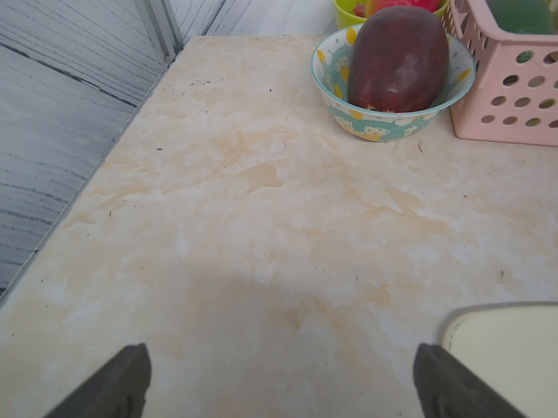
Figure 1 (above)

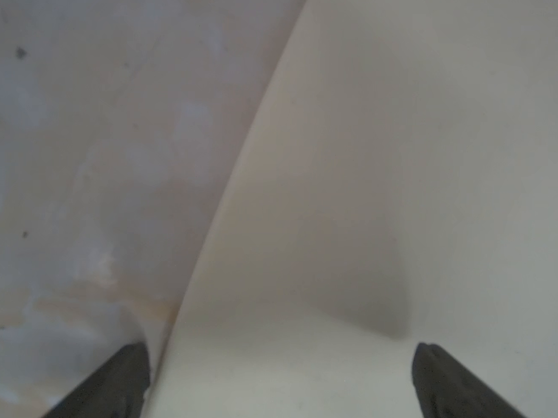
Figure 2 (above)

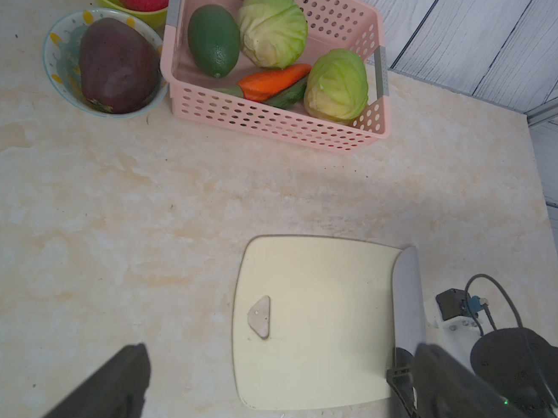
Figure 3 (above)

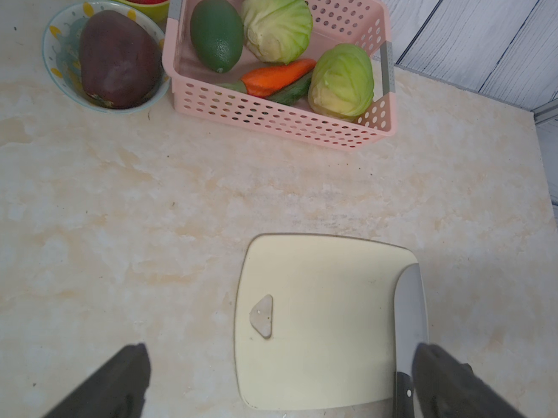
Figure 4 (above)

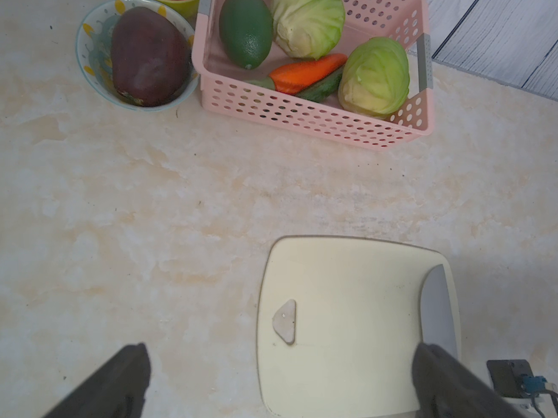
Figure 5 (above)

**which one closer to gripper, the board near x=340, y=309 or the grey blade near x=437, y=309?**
board

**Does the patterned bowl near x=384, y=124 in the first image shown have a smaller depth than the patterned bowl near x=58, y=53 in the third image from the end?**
Yes.

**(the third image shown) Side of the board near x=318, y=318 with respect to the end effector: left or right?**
right

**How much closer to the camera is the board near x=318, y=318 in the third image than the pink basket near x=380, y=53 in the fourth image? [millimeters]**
57

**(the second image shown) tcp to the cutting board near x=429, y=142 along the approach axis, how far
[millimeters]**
23

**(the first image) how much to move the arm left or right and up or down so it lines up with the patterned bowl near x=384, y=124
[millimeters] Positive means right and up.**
[82, 32]

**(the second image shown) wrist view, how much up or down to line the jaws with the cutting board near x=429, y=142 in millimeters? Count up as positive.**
58

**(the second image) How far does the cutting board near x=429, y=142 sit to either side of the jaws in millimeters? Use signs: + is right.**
50

